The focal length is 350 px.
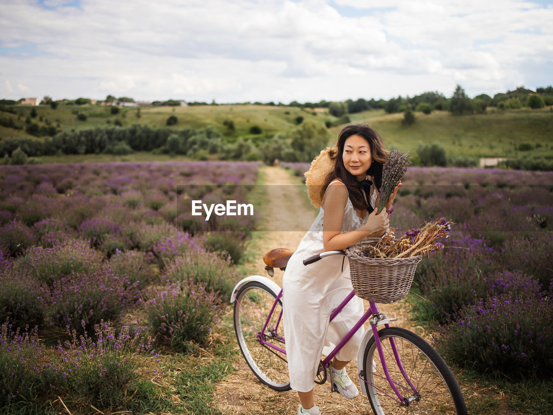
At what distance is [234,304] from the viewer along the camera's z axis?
351 centimetres

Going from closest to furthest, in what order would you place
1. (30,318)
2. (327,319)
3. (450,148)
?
(327,319) → (30,318) → (450,148)

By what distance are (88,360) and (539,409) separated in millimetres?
3570

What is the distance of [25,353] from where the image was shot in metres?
2.77

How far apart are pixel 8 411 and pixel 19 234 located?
4.05 m

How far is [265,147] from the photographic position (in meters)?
44.5

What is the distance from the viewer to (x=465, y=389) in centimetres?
311

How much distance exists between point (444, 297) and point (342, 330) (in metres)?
2.48

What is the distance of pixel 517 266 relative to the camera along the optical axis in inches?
181

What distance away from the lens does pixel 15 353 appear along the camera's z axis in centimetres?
273

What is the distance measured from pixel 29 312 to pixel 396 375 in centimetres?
372

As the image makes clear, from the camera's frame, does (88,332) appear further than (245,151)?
No

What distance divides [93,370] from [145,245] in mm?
3819

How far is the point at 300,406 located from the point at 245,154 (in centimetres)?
4514

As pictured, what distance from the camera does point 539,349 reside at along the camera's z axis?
3.09 metres

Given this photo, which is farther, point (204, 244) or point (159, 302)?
point (204, 244)

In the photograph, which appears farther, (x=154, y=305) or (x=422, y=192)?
(x=422, y=192)

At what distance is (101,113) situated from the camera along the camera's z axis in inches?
1539

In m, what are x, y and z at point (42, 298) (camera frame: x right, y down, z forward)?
(-2.58, 1.00, 3.75)

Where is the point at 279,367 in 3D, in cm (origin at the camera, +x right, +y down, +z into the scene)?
(3, 166, 359)

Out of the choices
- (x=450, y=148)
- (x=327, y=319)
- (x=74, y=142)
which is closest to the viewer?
(x=327, y=319)

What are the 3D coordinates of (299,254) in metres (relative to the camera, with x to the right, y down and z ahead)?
(0.16, 0.33, 2.44)

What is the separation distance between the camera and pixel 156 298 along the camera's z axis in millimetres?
3914
